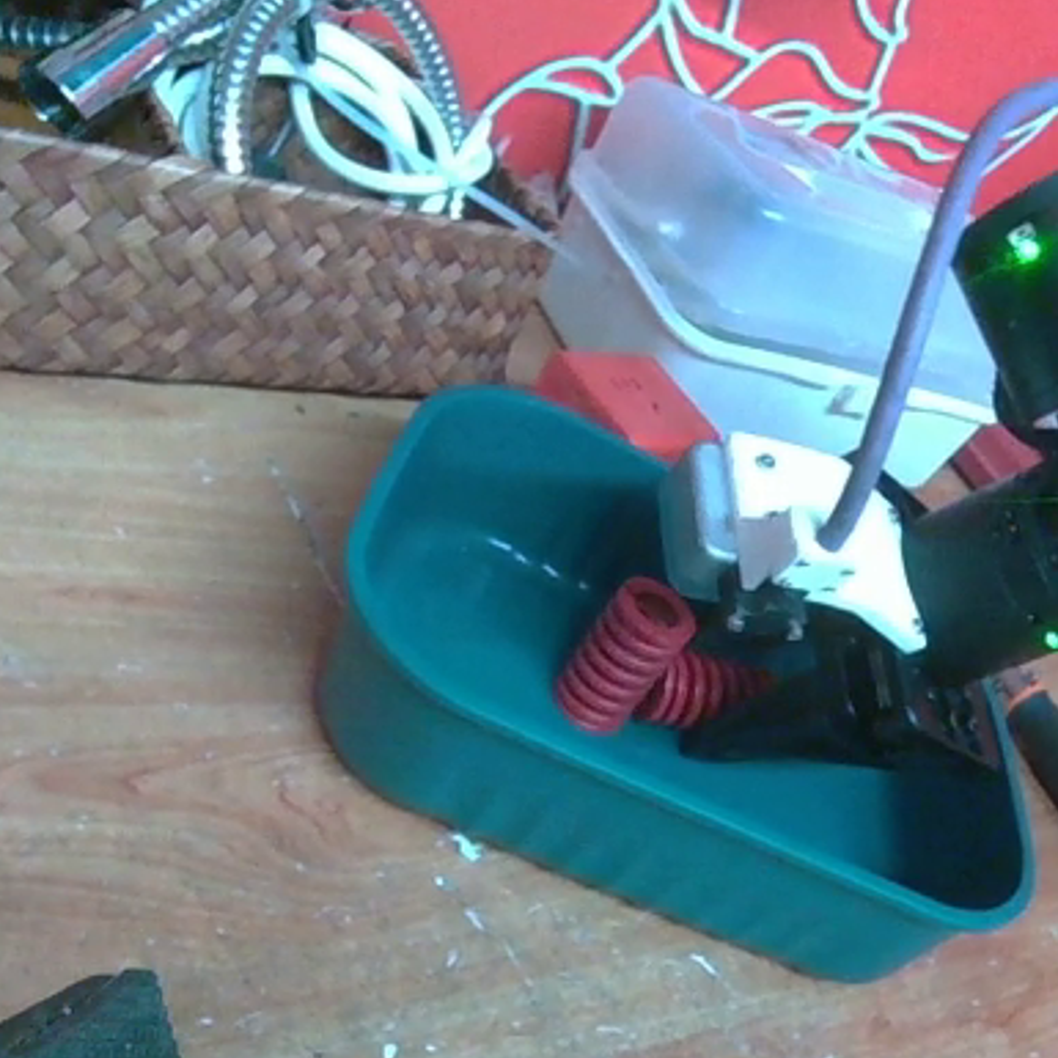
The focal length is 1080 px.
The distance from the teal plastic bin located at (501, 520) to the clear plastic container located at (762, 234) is 184 millimeters.
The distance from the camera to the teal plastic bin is 417 millimeters.
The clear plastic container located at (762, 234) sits 480 millimeters from the camera.
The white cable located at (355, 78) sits 421 millimeters from the camera.
